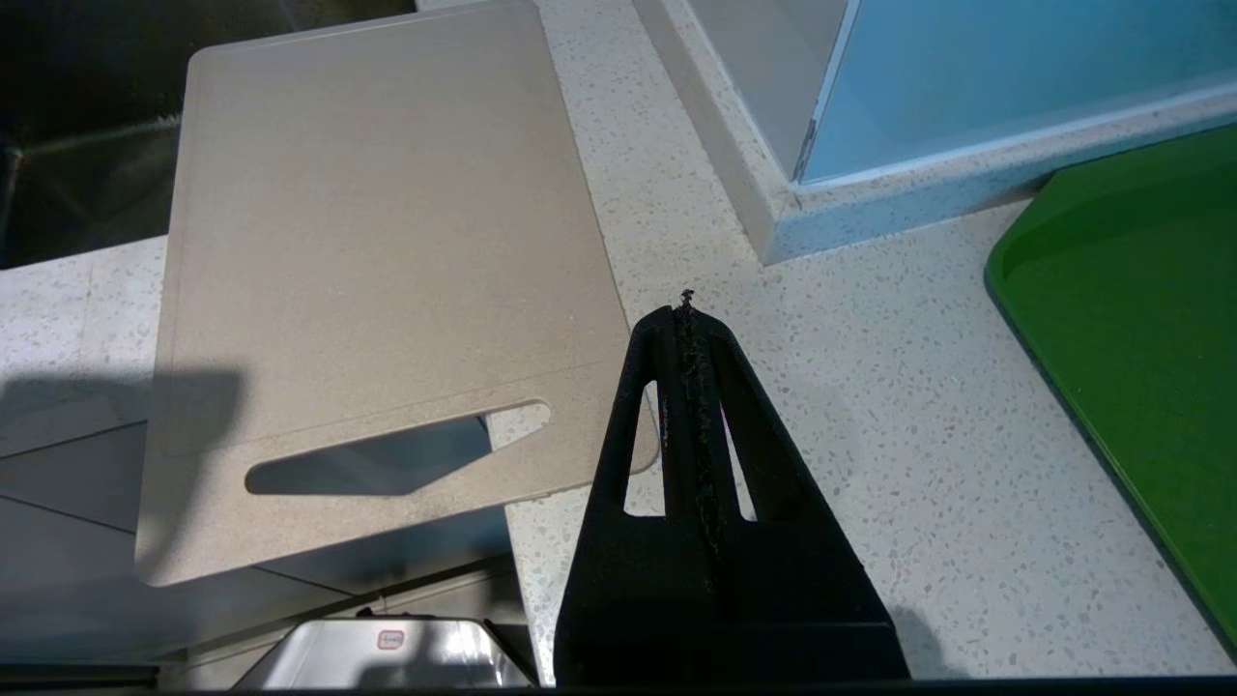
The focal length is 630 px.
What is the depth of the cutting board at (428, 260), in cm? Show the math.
True size ≈ 26.2 cm
Endpoints: (160, 322), (596, 222)
Size in pixels = √((596 - 160)² + (322 - 222)²) = 447 px
Distance = focal length × true size / size in pixels = 630 × 26.2 / 447 = 36.9 cm
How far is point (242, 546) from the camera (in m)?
0.289
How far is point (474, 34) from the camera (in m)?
0.472
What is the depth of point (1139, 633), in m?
0.278
